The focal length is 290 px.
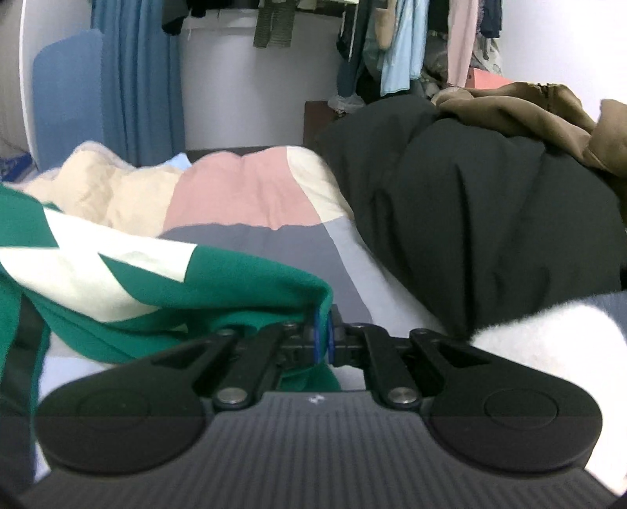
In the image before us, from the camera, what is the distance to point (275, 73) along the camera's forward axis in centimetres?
182.4

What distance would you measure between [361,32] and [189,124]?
138.8cm

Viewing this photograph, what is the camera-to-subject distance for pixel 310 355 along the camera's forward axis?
0.094 metres

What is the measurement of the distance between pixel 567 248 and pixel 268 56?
84.17 inches

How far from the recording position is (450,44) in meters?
1.067

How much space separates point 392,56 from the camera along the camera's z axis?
1.044 metres

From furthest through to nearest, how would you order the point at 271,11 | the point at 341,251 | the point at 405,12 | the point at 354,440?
1. the point at 271,11
2. the point at 405,12
3. the point at 341,251
4. the point at 354,440

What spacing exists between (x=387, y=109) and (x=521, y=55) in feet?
5.866

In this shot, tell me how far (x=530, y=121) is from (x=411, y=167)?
0.142m

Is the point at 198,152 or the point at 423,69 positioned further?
the point at 198,152

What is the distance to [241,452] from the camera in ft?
0.134

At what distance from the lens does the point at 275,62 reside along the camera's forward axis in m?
1.772

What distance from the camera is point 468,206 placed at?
0.197 metres

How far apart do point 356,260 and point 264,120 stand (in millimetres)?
2051

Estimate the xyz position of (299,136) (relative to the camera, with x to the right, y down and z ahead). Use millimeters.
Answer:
(-152, -872, 2206)

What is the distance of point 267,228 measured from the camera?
0.321 m

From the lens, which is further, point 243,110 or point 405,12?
point 243,110

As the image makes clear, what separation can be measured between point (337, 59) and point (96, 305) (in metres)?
2.272

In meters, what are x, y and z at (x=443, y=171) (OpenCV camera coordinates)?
(0.111, -0.065, 0.235)

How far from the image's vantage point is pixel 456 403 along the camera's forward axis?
50 millimetres

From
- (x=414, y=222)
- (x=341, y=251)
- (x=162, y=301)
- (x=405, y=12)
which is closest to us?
(x=162, y=301)

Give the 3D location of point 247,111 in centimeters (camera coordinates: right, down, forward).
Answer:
(-52.4, -98.9, 194.9)
